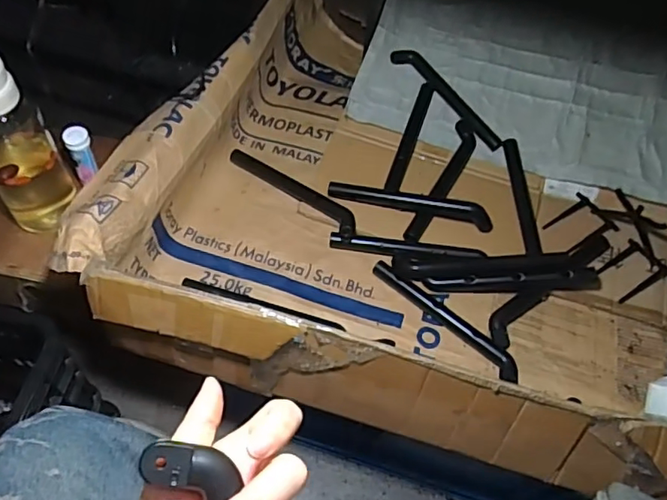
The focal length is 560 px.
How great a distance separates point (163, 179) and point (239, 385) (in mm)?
278

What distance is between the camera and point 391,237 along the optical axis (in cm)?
81.6

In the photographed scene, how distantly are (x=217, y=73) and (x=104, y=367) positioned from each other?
1.614 ft

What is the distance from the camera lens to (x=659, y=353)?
74.7 cm

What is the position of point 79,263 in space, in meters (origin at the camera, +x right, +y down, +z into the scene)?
(-0.283, 0.015, 0.628)

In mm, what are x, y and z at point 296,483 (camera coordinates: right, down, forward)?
(-19, 122, 292)

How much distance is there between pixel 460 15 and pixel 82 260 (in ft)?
2.392

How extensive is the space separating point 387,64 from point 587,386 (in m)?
0.585

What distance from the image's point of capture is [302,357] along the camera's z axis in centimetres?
63.5

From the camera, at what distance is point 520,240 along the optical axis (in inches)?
32.55

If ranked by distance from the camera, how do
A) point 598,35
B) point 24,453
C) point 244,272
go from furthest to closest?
point 598,35 > point 244,272 > point 24,453

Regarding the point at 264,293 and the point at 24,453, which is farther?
the point at 264,293

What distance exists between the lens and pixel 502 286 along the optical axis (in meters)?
0.774

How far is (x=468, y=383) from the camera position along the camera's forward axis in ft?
1.988

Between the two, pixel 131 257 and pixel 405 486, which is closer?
pixel 131 257

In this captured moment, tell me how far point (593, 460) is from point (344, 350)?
0.303 meters

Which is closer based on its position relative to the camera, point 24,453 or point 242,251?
point 24,453

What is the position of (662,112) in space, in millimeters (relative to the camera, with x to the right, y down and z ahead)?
(508, -213, 871)

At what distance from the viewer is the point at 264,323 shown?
0.607 m

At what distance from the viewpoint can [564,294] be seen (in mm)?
818

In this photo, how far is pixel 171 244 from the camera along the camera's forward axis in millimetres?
786

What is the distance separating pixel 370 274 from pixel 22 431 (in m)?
0.469

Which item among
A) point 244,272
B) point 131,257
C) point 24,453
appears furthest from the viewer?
point 244,272
